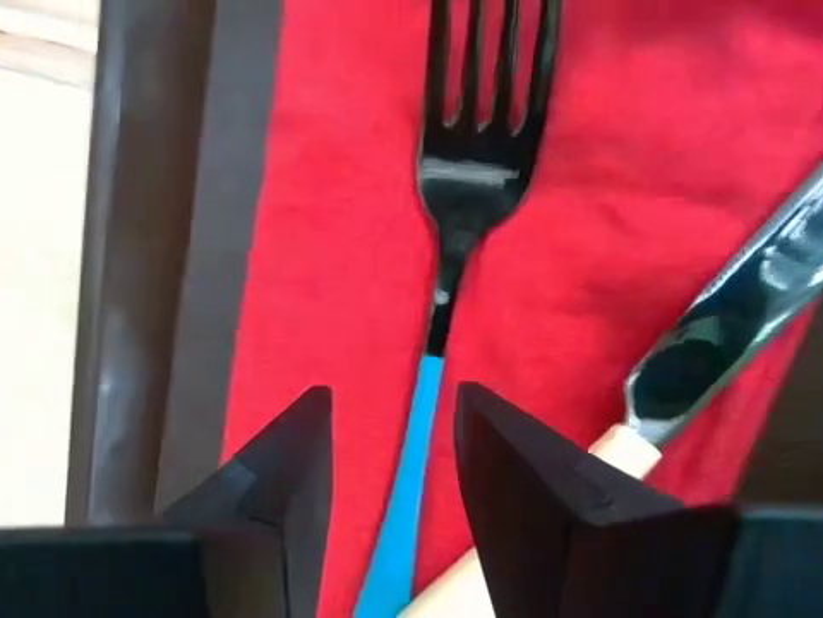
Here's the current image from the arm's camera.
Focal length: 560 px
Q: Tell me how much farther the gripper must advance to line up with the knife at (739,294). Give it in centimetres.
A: 0.9 cm more.
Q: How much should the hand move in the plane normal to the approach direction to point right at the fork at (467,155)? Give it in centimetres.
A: Move 1.8 cm to the right and 4.4 cm up.
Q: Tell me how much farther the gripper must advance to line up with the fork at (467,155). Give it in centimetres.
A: 3.1 cm more.
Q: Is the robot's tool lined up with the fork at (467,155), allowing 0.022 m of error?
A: no
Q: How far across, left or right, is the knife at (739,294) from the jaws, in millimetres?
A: My estimate is 70 mm to the right.
